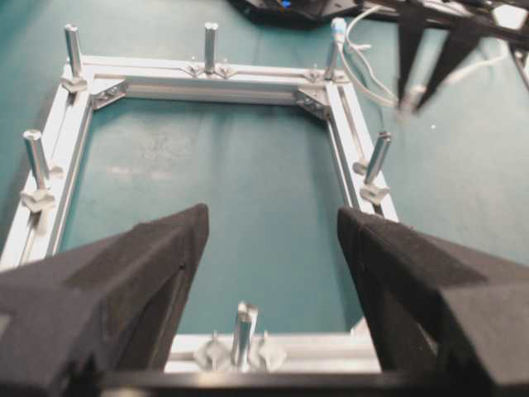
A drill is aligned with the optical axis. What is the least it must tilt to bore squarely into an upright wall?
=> approx. 45°
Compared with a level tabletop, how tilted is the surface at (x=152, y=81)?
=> approx. 84°
